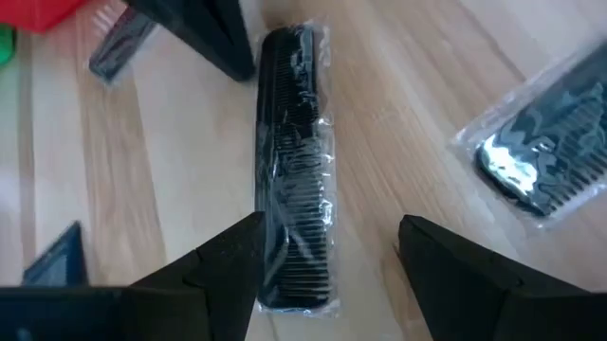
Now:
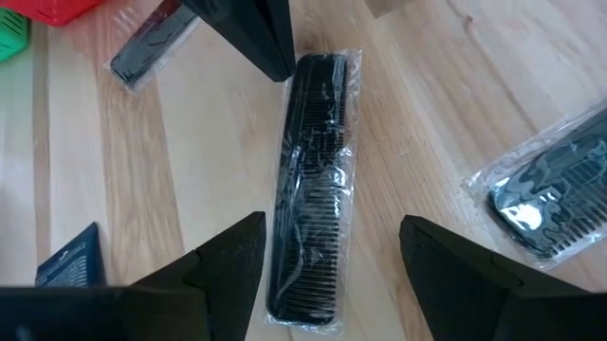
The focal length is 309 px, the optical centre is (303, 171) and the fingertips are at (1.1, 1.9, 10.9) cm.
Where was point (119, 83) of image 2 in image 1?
[98, 81]
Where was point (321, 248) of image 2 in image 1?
[307, 225]
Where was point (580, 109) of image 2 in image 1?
[572, 49]
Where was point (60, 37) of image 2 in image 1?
[43, 42]
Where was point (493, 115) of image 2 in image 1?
[477, 69]
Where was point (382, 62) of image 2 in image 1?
[352, 25]
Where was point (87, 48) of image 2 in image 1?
[68, 51]
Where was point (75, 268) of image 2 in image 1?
[57, 267]
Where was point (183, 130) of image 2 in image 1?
[159, 120]
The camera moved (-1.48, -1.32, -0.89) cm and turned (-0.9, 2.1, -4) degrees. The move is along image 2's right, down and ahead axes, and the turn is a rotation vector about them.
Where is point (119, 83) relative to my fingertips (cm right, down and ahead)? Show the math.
Same point in image 1: (98, 81)
Lens distortion: small
Corrected for the turn = (98, 81) rotated by (0.9, -2.1, 4) degrees = (87, 58)
Shift in x = 87 − 119 = -32 px
Pixels from centre = 87 − 303 = -216 px
Depth = (focal length × move right − pixels from centre × move ahead) ÷ shift = (309 × (-1.48) − (-216) × (-0.89)) ÷ (-32) = (-457.32 − 192.24) ÷ (-32) = -649.56 ÷ (-32) = 20.3 cm
Right of the camera = (x − centre x) × depth ÷ focal length = (119 − 303) × 20.3 ÷ 309 = -12.1 cm
Down from the camera = (y − centre y) × depth ÷ focal length = (83 − 171) × 20.3 ÷ 309 = -5.8 cm
From the fingertips = (right, down, depth) − fingertips = (-12.1, -5.8, 20.3) − (1.1, 1.9, 10.9) = (-13.2, -7.7, 9.4) cm
Between the fingers? no
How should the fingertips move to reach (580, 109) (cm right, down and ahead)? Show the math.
Same point in image 1: (572, 49)
Lens distortion: small
Corrected for the turn = (572, 49) rotated by (0.9, -2.1, 4) degrees = (562, 65)
Shift in y = 65 − 109 = -44 px
Pixels from centre = 65 − 171 = -106 px
Depth = (focal length × move down − pixels from centre × move ahead) ÷ shift = (309 × (-1.32) − (-106) × (-0.89)) ÷ (-44) = (-407.88 − 94.34) ÷ (-44) = -502.22 ÷ (-44) = 11.4 cm
Right of the camera = (x − centre x) × depth ÷ focal length = (580 − 303) × 11.4 ÷ 309 = 10.2 cm
Down from the camera = (y − centre y) × depth ÷ focal length = (109 − 171) × 11.4 ÷ 309 = -2.3 cm
From the fingertips = (right, down, depth) − fingertips = (10.2, -2.3, 11.4) − (1.1, 1.9, 10.9) = (9.1, -4.2, 0.5) cm
Between the fingers? no
